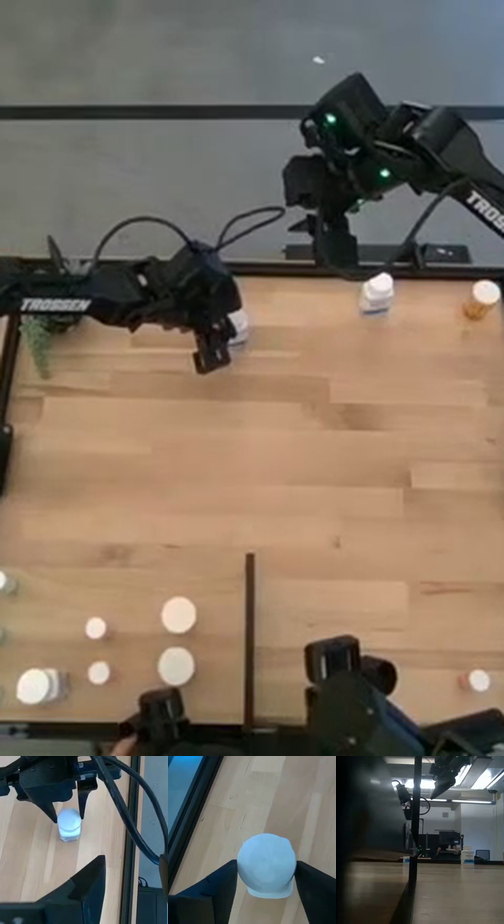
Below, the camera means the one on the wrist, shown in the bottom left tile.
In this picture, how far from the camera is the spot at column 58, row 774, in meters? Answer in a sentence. Relative to the camera, the spot at column 58, row 774 sits at a depth of 0.20 m.
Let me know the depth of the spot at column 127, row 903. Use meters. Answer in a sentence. Relative to the camera, the spot at column 127, row 903 sits at a depth of 0.37 m.
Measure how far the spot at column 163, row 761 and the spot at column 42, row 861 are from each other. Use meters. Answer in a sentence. The 3D distance between the spot at column 163, row 761 and the spot at column 42, row 861 comes to 1.44 m.
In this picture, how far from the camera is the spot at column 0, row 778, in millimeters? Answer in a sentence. Relative to the camera, the spot at column 0, row 778 sits at a depth of 238 mm.
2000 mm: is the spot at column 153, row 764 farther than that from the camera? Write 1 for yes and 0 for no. 0
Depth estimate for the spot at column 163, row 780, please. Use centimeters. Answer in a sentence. The spot at column 163, row 780 appears at a camera distance of 136 cm.
